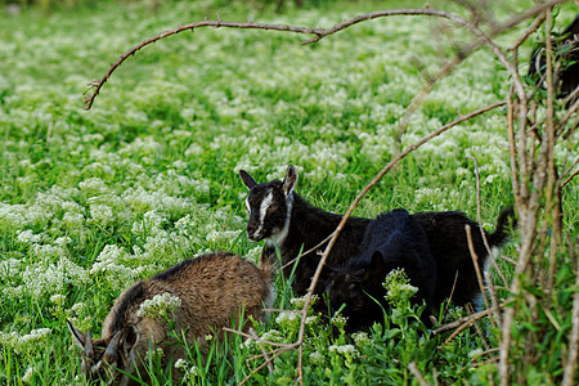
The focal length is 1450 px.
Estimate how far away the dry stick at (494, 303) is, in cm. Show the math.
Endpoints: (485, 271), (500, 328)
Real size ≈ 23.1 cm
Size in pixels = sqrt((500 - 485)^2 + (328 - 271)^2) = 59 px
Distance = focal length * real size / size in pixels = 1450 * 23.1 / 59 = 567.7 cm
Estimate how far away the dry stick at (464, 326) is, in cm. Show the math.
Endpoints: (444, 342), (490, 312)
Real size ≈ 23.5 cm
Size in pixels = sqrt((490 - 444)^2 + (342 - 312)^2) = 55 px
Distance = focal length * real size / size in pixels = 1450 * 23.5 / 55 = 619.5 cm
